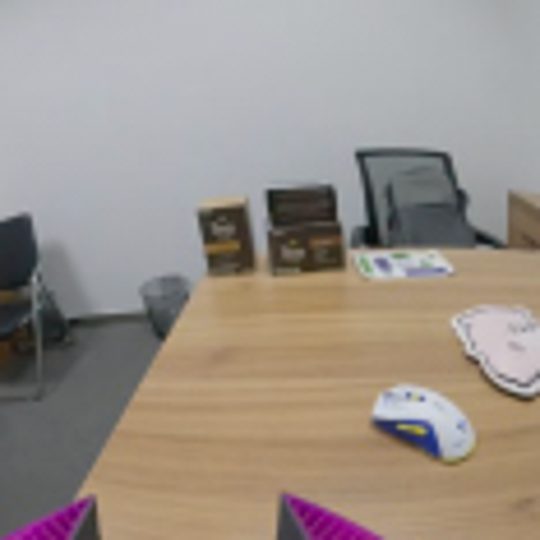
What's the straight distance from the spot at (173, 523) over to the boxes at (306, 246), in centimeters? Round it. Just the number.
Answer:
58
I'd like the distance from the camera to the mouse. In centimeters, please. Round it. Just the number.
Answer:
37
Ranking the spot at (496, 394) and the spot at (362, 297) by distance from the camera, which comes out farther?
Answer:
spot at (362, 297)
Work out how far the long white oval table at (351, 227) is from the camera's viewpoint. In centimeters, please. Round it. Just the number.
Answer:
not in view
